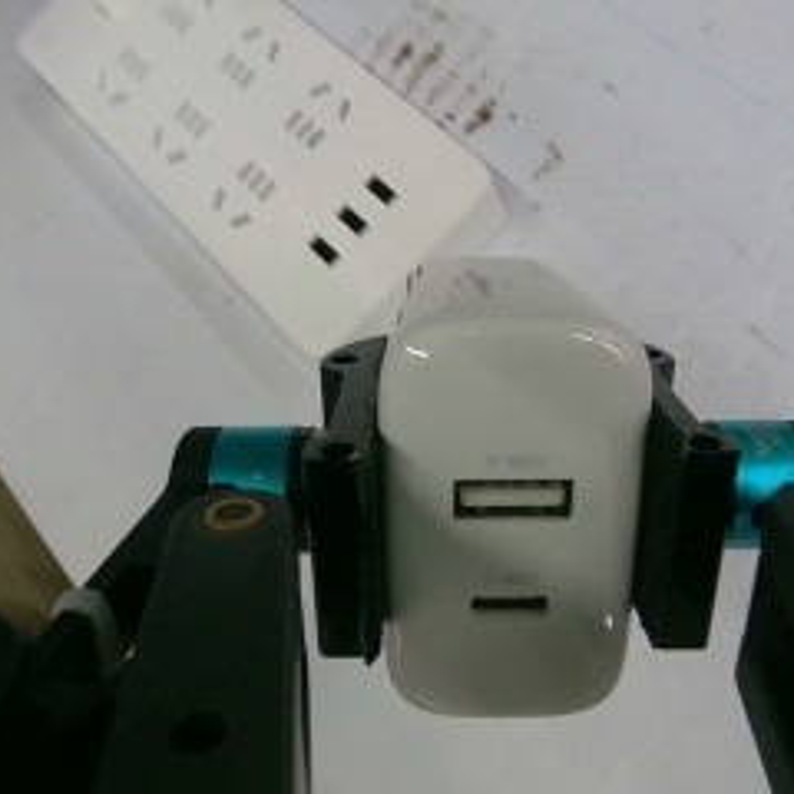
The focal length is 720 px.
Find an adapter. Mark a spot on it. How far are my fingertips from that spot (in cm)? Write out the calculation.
Where the fingertips would meet: pixel (476, 438), depth ~ 11.2 cm
Adapter: pixel (514, 392), depth ~ 8.5 cm
Ahead = object depth - fingertip depth = 8.5 - 11.2 = -2.7 cm
Right of the fingertips ~ 0.2 cm
Down from the fingertips ~ -0.7 cm
Distance = sqrt(ahead**2 + right**2 + down**2) = sqrt((-2.7)**2 + 0.2**2 + (-0.7)**2) = 2.8 cm
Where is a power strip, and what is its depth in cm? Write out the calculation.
Pixel: (325, 190)
Opposite edges: (175, 213), (340, 55)
Span in pixels = sqrt((340 - 175)**2 + (213 - 55)**2) = 228 px
Physical span ~ 8.3 cm
Depth = focal length * physical span / span in pixels = 720 * 8.3 / 228 = 26.2 cm
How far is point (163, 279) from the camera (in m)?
0.294
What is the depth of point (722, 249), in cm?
23.6
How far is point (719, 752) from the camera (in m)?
0.208
